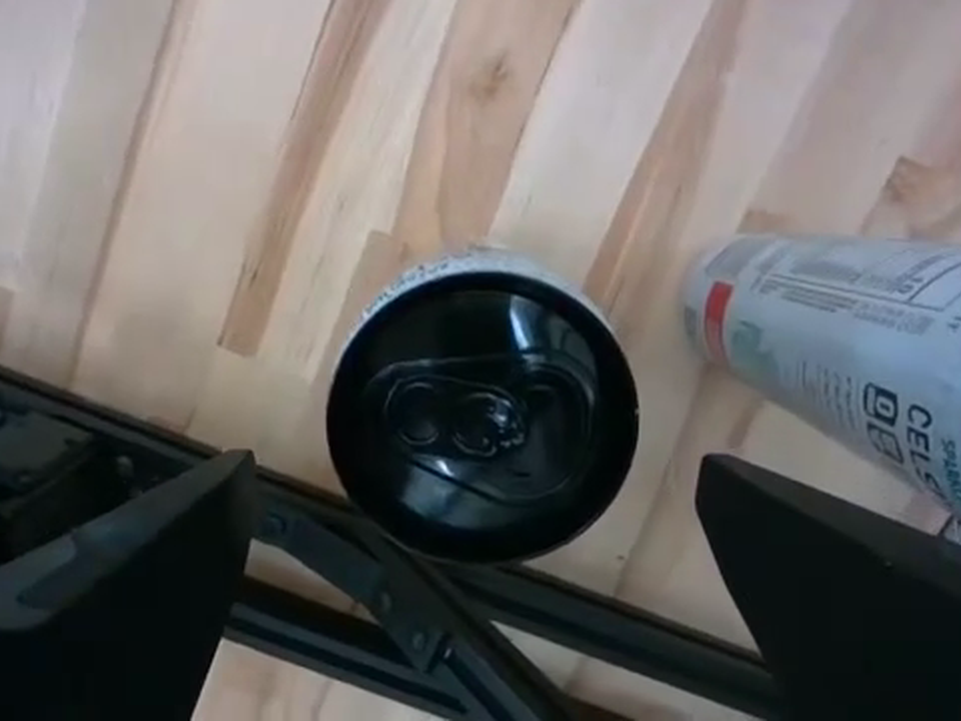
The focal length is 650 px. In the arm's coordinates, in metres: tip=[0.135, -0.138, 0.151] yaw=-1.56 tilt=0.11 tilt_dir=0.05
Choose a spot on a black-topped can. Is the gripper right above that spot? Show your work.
Black-topped can: pixel (483, 409)
Spot straight below the gripper: (477, 465)
Offset right in the image ~ 0.000 m
Offset up in the image ~ 0.011 m
Image right, in the arm's axes = (cos(yaw), sin(yaw)) = (cos(-1.56), sin(-1.56)) = (0.011, -1.000)
Image up, in the arm's axes = (-sin(yaw), cos(yaw)) = (1.000, 0.011)
Move = offset right * image right + offset up * image up = 0.000 * (0.011, -1.000) + 0.011 * (1.000, 0.011) = (0.011, 0.000) m
New position = tip + move = (0.135, -0.138) + (0.011, 0.000) = (0.146, -0.138) m
Length of the move = sqrt(0.011**2 + 0.000**2) = 0.011 m
Lined up (within 0.02 m)? 0.011 < 0.02, so yes
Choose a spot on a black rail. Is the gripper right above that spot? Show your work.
Black rail: pixel (435, 599)
Spot straight below the gripper: (477, 465)
Offset right in the image ~ -0.006 m
Offset up in the image ~ -0.095 m
Image right, in the arm's axes = (cos(yaw), sin(yaw)) = (cos(-1.56), sin(-1.56)) = (0.011, -1.000)
Image up, in the arm's axes = (-sin(yaw), cos(yaw)) = (1.000, 0.011)
Move = offset right * image right + offset up * image up = -0.006 * (0.011, -1.000) + (-0.095) * (1.000, 0.011) = (-0.095, 0.005) m
New position = tip + move = (0.135, -0.138) + (-0.095, 0.005) = (0.040, -0.133) m
Length of the move = sqrt((-0.095)**2 + 0.005**2) = 0.095 m
Lined up (within 0.02 m)? 0.095 >= 0.02, so no
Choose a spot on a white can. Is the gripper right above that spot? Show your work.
White can: pixel (895, 371)
Spot straight below the gripper: (477, 465)
Offset right in the image ~ 0.087 m
Offset up in the image ~ 0.013 m
Image right, in the arm's axes = (cos(yaw), sin(yaw)) = (cos(-1.56), sin(-1.56)) = (0.011, -1.000)
Image up, in the arm's axes = (-sin(yaw), cos(yaw)) = (1.000, 0.011)
Move = offset right * image right + offset up * image up = 0.087 * (0.011, -1.000) + 0.013 * (1.000, 0.011) = (0.014, -0.087) m
New position = tip + move = (0.135, -0.138) + (0.014, -0.087) = (0.149, -0.225) m
Length of the move = sqrt(0.014**2 + (-0.087)**2) = 0.088 m
Lined up (within 0.02 m)? 0.088 >= 0.02, so no
